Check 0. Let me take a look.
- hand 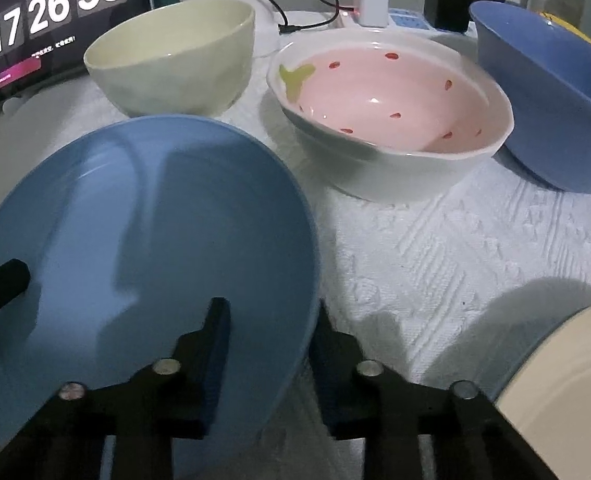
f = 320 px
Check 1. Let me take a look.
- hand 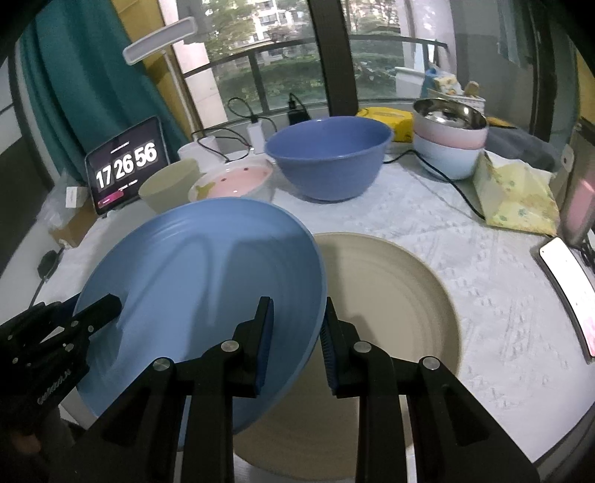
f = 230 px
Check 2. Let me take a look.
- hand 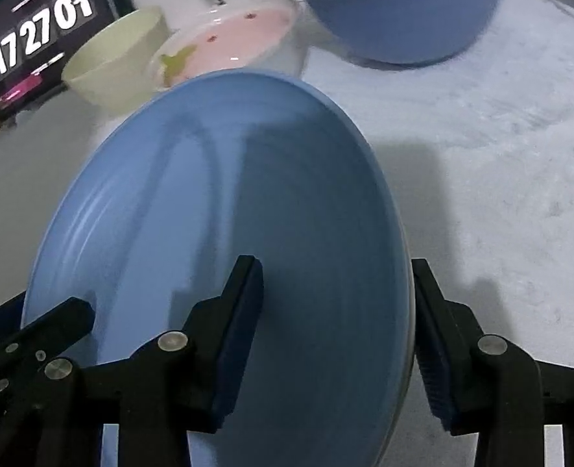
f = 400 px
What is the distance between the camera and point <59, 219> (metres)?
about 0.190 m
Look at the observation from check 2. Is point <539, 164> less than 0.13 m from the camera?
no
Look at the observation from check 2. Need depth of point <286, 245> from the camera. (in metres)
about 0.144 m
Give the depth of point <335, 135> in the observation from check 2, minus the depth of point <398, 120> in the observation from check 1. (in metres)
-0.212 m
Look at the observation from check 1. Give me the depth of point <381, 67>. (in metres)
about 1.559 m
